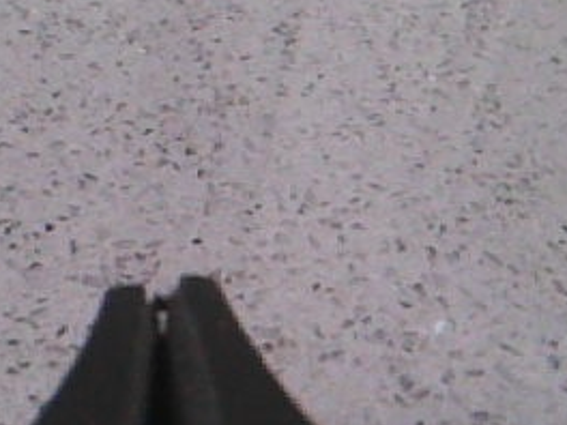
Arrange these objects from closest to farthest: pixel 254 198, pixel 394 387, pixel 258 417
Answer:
pixel 258 417 < pixel 394 387 < pixel 254 198

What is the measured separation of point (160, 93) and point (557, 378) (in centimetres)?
9.0

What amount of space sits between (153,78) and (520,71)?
8.3 centimetres

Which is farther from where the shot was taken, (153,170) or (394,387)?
(153,170)

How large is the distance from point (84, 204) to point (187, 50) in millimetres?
53

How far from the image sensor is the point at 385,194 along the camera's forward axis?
0.661 feet

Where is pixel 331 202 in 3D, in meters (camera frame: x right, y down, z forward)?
(0.009, -0.002, 0.197)

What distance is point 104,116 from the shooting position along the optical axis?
203mm

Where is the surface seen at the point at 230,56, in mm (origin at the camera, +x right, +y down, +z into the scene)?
(-11, -33, 224)

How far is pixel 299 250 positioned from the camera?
18.7 centimetres

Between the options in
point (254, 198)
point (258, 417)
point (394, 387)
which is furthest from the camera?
point (254, 198)

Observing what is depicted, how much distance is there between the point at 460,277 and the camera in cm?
19.0

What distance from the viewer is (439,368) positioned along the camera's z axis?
0.572 ft

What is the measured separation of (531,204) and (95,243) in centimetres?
8.3

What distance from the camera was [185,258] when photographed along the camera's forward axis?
0.180 m

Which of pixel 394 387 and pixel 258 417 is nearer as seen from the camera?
pixel 258 417

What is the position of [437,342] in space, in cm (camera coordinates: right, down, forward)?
(2.4, 2.1, 17.8)

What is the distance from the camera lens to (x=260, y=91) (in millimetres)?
217

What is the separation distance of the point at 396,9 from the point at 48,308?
12.1cm

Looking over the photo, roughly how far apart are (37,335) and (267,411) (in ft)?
0.273

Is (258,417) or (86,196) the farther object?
(86,196)

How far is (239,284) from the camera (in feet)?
0.587

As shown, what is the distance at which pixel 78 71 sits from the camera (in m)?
0.211
